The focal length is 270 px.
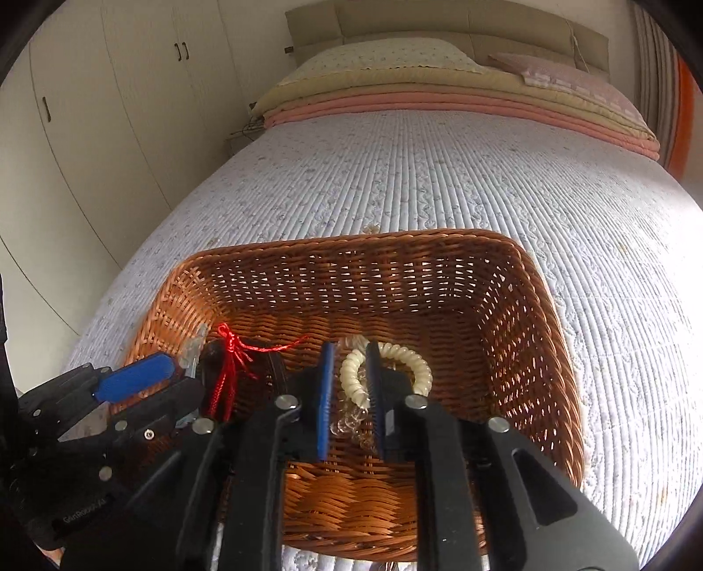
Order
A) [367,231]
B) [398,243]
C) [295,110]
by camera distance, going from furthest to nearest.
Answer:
[295,110] > [367,231] > [398,243]

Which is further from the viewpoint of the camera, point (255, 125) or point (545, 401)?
point (255, 125)

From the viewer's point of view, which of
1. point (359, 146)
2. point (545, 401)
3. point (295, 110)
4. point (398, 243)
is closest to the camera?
point (545, 401)

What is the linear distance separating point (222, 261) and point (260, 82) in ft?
6.020

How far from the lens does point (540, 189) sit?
332 mm

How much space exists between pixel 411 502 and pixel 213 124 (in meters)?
1.801

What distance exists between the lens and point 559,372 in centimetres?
10.0

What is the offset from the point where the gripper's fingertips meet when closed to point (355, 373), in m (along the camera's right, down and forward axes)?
(0.001, 0.014, 0.020)

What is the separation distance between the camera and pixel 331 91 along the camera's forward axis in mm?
768

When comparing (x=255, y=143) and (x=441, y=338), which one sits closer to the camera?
(x=441, y=338)

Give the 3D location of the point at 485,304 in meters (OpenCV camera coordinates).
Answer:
(0.100, 0.014, 0.184)

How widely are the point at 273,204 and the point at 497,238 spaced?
326mm

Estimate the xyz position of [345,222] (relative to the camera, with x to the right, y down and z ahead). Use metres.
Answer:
(-0.007, -0.077, 0.326)

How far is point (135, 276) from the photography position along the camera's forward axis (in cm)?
34.1

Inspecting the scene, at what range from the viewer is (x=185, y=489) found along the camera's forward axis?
42 mm

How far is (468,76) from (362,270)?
2.925ft

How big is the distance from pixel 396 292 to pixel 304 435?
0.141 m

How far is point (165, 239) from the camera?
1.308ft

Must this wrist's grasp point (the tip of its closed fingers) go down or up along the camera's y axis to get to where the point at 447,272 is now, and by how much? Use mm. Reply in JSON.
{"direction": "up", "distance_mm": 46}

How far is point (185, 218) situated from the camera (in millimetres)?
431

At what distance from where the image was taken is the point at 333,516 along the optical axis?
98 millimetres

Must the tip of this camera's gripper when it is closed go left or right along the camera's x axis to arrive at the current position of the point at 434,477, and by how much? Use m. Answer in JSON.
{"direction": "right", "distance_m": 0.019}

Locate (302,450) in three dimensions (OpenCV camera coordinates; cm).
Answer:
(-1.5, 5.1, 7.2)

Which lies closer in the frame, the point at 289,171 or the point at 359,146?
the point at 289,171

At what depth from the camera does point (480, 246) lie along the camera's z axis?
17.3cm

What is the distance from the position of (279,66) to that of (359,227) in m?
1.708

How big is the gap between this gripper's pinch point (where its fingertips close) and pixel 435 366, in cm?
7.5
